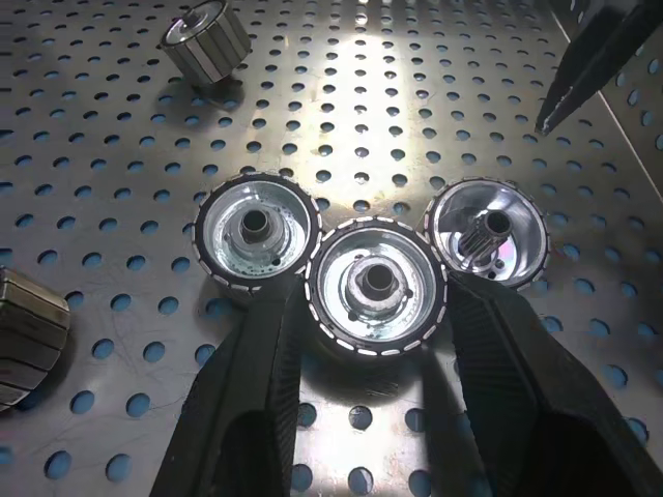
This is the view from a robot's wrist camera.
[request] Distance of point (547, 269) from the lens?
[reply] ~13.5 centimeters
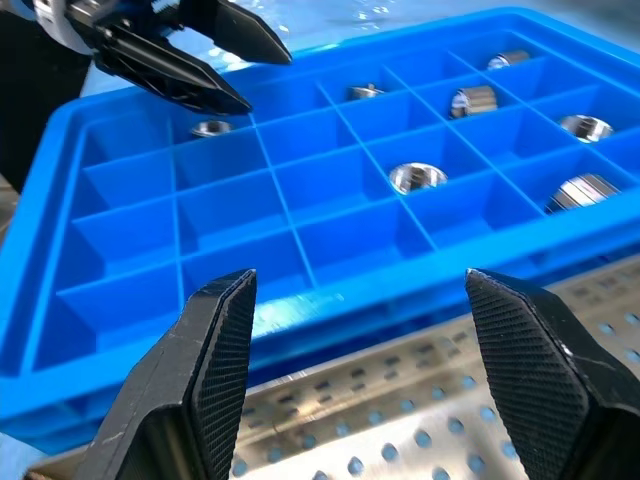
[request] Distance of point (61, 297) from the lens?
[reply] ~15.7 centimeters
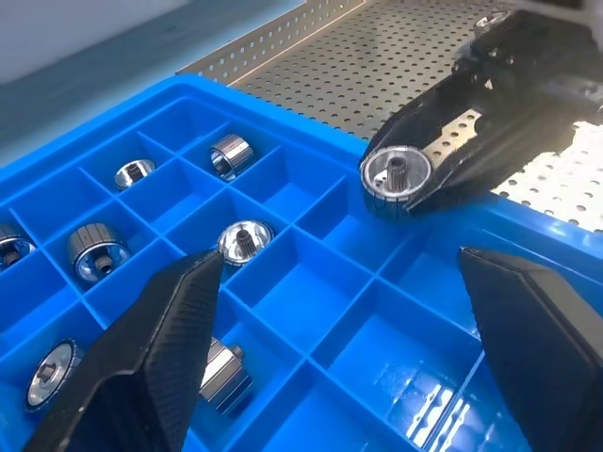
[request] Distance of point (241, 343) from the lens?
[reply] ~19.7 centimeters
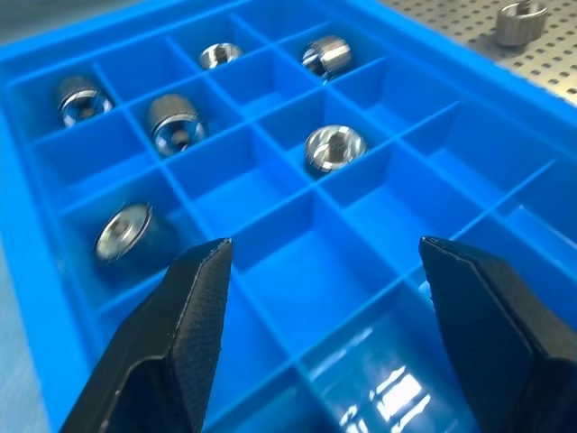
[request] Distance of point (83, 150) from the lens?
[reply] ~19.6 centimeters
